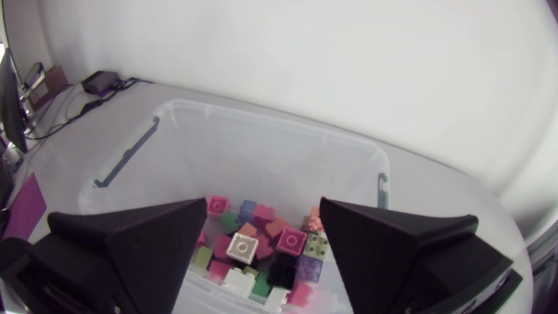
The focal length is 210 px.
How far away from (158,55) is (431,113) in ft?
2.640

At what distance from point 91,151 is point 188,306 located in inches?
19.12

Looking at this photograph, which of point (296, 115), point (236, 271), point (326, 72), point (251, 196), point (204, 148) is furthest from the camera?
point (296, 115)

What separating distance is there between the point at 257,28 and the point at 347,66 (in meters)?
0.216

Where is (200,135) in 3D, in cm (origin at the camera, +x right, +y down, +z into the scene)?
(-10.3, -2.8, 26.5)

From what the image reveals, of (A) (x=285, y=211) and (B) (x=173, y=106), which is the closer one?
(B) (x=173, y=106)

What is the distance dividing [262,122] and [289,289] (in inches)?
8.13

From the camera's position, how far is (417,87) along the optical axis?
0.361m

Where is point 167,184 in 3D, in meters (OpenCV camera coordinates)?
(-0.162, 0.042, 0.276)

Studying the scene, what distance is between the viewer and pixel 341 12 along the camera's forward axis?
0.323 metres

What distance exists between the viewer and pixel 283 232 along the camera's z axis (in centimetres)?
27.3

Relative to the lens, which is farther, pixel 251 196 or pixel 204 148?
pixel 251 196

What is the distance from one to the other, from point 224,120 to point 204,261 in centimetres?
18.8

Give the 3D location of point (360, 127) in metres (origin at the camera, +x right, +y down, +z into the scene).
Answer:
(0.202, -0.072, 0.494)

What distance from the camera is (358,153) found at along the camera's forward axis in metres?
0.214

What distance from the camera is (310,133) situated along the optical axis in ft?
0.714

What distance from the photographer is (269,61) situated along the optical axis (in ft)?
1.512

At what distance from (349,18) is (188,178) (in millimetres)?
414

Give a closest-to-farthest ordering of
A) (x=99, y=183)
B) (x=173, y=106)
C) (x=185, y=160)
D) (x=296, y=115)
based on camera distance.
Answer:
(x=99, y=183)
(x=173, y=106)
(x=185, y=160)
(x=296, y=115)

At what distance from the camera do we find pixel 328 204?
0.324 feet

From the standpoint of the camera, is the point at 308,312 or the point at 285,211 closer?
the point at 308,312

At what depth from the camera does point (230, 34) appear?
0.438 m

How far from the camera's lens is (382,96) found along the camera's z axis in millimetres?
415
